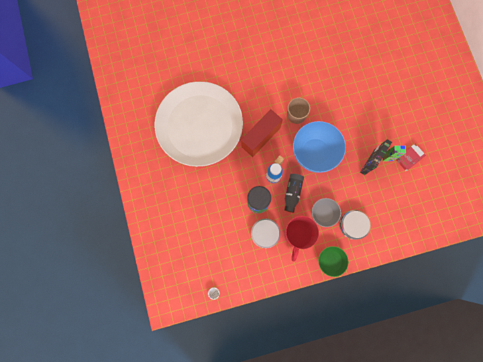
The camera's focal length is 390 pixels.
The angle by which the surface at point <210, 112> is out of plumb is 90 deg.
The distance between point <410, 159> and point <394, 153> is 10.9 cm.
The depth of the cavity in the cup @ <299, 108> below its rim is 4.9 cm.
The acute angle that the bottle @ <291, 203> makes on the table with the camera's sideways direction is 76 deg.
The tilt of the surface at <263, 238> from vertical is 90 deg.
